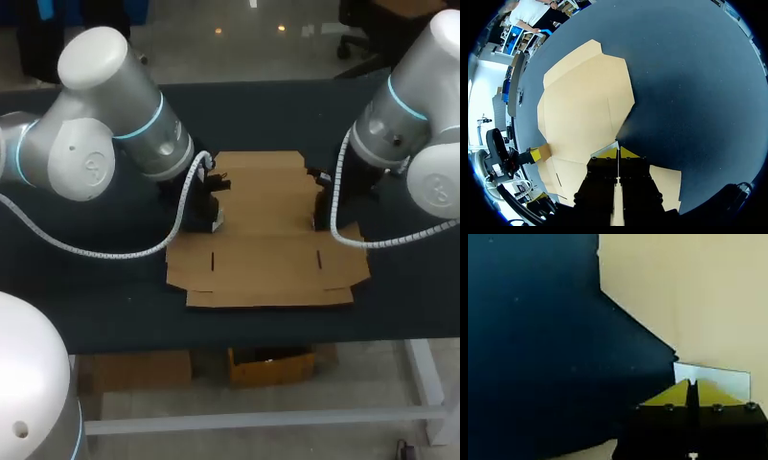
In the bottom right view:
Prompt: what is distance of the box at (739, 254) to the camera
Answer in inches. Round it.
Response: 5 in

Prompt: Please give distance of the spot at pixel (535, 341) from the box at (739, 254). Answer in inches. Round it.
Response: 5 in

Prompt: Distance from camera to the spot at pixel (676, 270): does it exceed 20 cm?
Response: Nope

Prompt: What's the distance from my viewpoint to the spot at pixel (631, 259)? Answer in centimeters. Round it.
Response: 13 cm

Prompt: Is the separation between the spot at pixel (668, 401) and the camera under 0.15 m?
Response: Yep

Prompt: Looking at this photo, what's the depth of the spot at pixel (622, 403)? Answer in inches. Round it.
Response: 5 in

